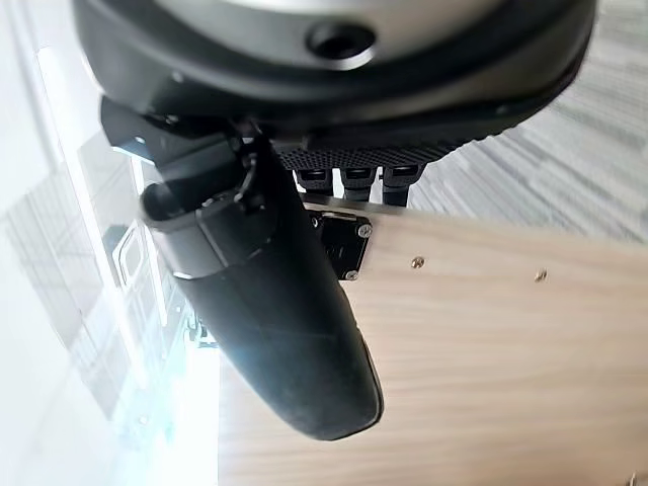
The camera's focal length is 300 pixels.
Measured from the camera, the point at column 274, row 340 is 6.5cm away.
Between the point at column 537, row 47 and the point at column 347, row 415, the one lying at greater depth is the point at column 347, row 415.
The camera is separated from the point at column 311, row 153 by 6.7cm.
